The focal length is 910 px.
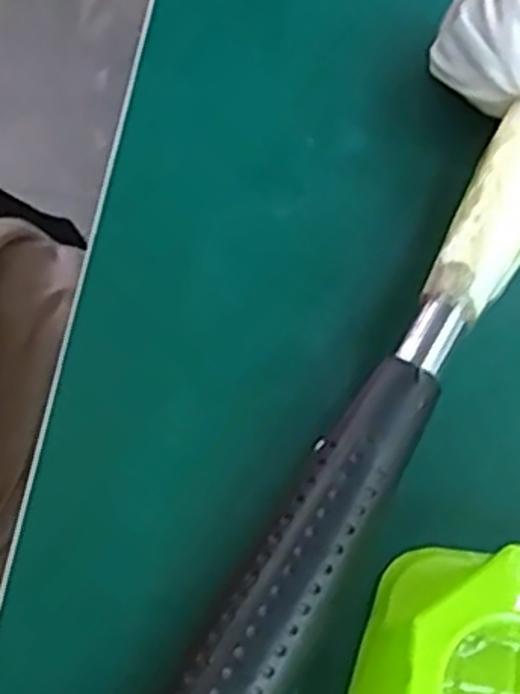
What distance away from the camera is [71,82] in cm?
129.0

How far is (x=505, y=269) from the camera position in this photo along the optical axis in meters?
0.22

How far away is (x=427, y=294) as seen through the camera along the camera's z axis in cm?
22.5

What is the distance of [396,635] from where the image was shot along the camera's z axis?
0.19 meters

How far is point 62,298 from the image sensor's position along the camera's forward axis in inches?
16.78

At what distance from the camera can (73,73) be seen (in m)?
1.29
